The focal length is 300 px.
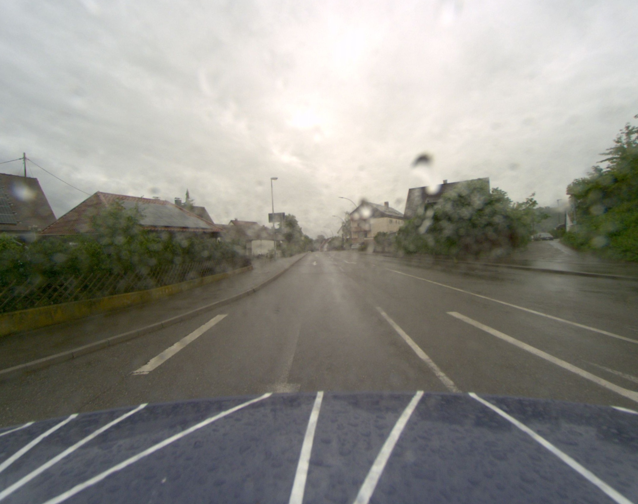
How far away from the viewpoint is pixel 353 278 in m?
13.5

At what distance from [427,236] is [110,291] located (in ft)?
75.8

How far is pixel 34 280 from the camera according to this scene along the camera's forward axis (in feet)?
19.4

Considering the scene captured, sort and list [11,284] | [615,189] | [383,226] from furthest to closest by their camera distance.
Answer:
[383,226], [615,189], [11,284]

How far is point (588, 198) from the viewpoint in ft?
83.9

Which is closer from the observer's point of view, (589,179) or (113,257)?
(113,257)

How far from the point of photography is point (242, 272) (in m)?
15.4

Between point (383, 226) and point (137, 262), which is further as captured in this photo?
point (383, 226)

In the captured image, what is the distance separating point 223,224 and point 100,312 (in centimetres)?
3527

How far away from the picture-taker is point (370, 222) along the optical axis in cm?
6906

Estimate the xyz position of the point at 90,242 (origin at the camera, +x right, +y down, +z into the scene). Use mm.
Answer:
(-8600, -355, 11210)

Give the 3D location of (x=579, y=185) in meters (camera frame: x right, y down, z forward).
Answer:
(22.23, -5.69, 24.82)

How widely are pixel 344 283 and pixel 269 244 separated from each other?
27093 mm

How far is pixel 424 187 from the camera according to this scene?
41.3 metres

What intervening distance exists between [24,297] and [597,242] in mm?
22384

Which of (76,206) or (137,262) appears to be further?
(76,206)

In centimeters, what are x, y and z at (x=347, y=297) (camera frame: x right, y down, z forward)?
(88, 133, 886)

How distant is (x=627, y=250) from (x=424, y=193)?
28.8 m

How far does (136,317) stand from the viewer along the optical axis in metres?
7.04

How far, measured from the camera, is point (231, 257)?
1463 cm

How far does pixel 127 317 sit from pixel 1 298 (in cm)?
224

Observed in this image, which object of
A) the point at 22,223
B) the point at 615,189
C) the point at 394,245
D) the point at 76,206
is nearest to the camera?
the point at 76,206

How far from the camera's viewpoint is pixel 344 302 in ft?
26.6
